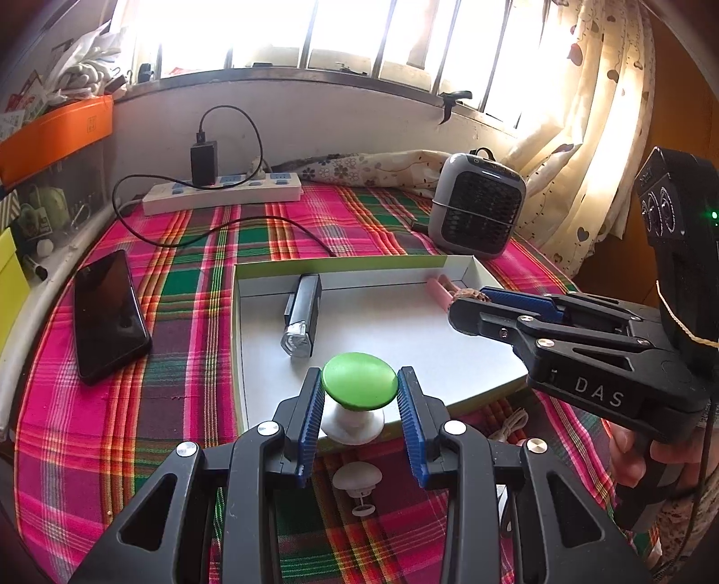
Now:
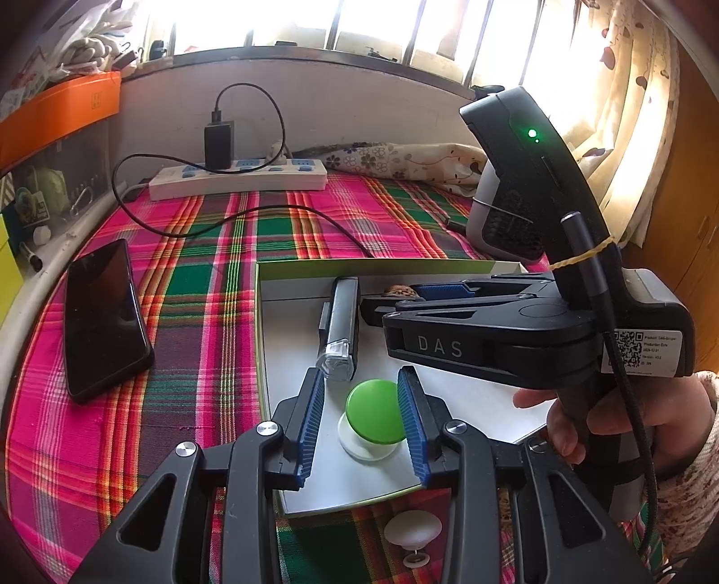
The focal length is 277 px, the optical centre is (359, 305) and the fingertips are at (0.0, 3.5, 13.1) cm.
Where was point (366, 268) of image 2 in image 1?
[327, 266]
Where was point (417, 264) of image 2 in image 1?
[376, 261]
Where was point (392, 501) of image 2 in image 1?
[343, 452]
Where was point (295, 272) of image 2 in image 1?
[267, 272]
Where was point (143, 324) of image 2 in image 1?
[142, 319]
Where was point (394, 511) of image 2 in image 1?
[344, 462]
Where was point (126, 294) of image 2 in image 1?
[125, 299]
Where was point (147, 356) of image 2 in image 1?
[146, 343]
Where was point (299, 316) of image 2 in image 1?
[270, 306]
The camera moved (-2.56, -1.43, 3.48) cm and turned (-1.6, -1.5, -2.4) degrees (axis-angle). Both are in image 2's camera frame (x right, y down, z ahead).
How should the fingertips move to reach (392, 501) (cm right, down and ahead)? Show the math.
In image 1: (343, 452)
Lens distortion: too large to triangulate
Depth ≈ 11.4 cm
Right of the camera ≈ 1.7 cm
Down from the camera ≈ 9.9 cm
Offset = (right, down, depth) - fingertips = (1.7, 9.9, 11.4) - (0.0, 3.5, 13.1) = (1.7, 6.4, -1.7) cm
Is that point where the fingertips would close? no
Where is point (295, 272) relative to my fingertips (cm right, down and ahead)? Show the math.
In image 1: (267, 272)
Lens distortion: too large to triangulate
Depth ≈ 18.1 cm
Right of the camera = (x - centre x) · depth / focal length = (295 - 359) · 18.1 / 277 = -4.2 cm
Down from the camera = (y - centre y) · depth / focal length = (272 - 305) · 18.1 / 277 = -2.2 cm
Offset = (right, down, depth) - fingertips = (-4.2, -2.2, 18.1) - (0.0, 3.5, 13.1) = (-4.2, -5.7, 5.0) cm
Is that point where the fingertips would close? no
